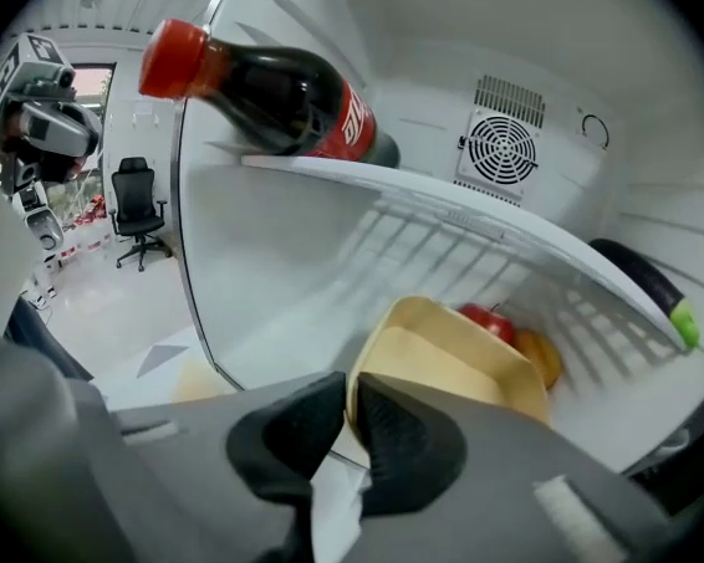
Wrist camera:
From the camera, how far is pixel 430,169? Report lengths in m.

~0.204 meters

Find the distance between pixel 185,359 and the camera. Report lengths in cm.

~19.0 centimeters

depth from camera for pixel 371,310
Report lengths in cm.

~29.1 centimeters

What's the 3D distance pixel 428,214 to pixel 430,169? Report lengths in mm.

~57 millimeters

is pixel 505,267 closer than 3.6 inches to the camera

nope

